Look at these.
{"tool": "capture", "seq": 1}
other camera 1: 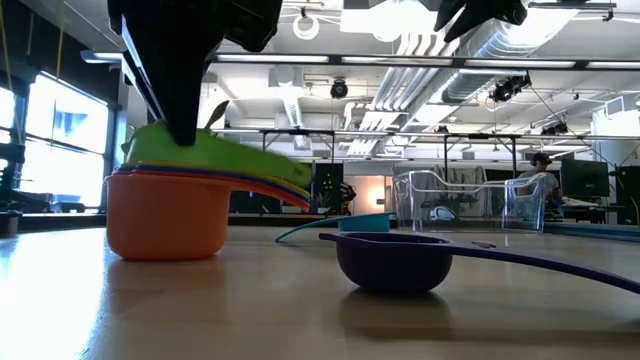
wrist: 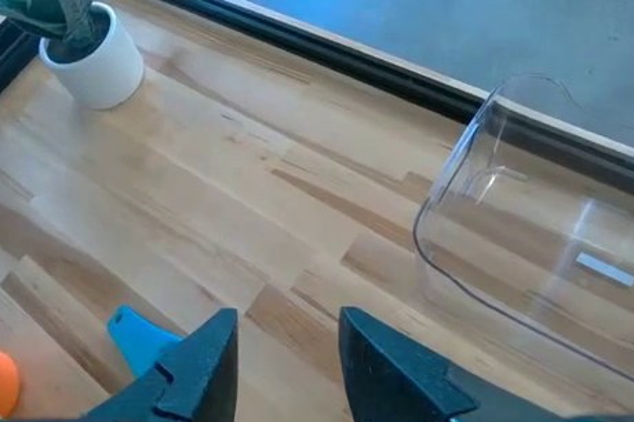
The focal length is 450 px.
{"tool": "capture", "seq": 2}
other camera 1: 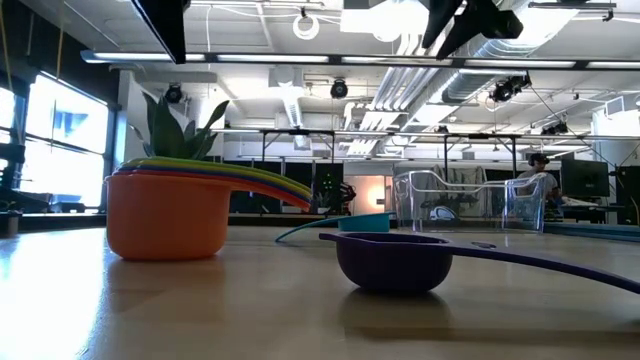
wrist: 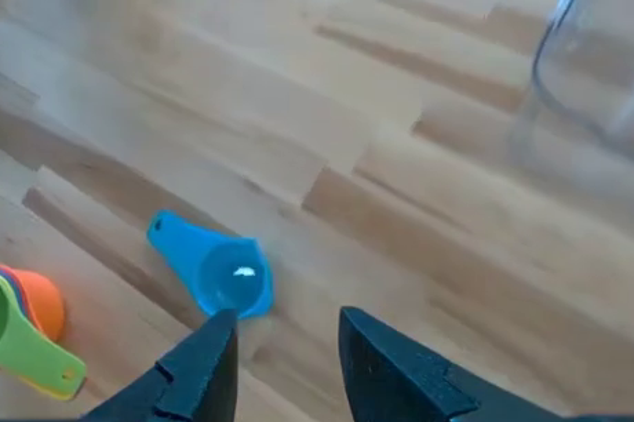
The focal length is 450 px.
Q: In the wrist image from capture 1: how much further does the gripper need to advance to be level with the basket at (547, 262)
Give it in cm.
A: 24.7 cm
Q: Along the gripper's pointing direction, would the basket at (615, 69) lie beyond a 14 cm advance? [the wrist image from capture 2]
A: yes
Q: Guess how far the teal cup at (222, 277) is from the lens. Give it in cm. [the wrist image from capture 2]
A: 35.0 cm
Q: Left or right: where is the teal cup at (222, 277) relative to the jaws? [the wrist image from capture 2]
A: left
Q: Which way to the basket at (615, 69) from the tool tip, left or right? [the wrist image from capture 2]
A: right
